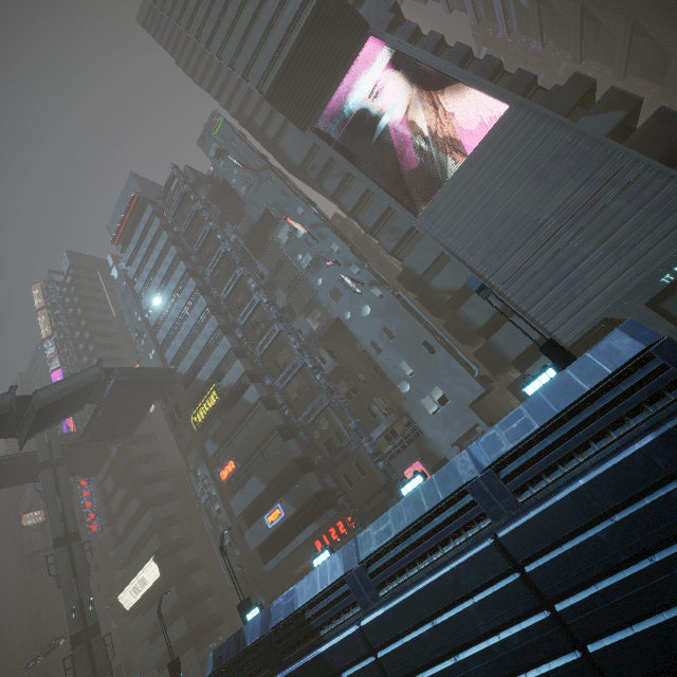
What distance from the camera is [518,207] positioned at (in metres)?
19.9

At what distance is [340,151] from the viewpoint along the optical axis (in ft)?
159

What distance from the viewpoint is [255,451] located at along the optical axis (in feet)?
95.0

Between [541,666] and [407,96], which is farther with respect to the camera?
[407,96]

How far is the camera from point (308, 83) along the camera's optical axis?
28672 millimetres

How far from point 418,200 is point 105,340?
5343 cm

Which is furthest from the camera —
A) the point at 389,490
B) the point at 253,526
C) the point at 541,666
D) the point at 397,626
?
the point at 253,526

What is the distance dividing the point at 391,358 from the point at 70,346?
180 ft

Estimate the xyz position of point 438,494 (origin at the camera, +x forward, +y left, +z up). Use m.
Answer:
(10.98, -3.24, -5.06)

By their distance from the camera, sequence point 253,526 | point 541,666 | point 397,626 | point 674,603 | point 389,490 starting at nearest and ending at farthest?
point 674,603 < point 541,666 < point 397,626 < point 389,490 < point 253,526

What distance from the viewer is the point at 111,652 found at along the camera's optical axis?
49.9 m

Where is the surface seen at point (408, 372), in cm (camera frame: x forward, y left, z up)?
(2459, -511, -250)

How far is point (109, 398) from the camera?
113 ft

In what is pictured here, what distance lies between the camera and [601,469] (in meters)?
8.22

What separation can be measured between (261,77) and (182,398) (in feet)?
109

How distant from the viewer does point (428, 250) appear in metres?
26.0

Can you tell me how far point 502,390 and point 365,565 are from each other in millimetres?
24639

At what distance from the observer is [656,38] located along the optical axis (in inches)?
1336

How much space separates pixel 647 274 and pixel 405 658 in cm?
1924

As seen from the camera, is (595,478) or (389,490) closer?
(595,478)

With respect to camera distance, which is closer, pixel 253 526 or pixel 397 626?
pixel 397 626

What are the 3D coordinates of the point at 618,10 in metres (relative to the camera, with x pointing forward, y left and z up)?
(34.25, -28.31, 33.23)

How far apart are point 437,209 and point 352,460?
19453 mm
